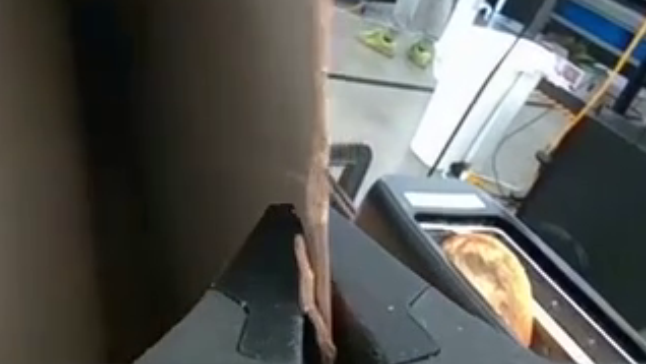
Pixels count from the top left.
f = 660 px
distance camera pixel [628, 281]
247.7 cm
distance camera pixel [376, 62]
384.0 cm
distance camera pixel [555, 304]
44.8 cm
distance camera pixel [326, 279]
8.6 cm
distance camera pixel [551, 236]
260.1 cm
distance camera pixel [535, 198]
262.1 cm
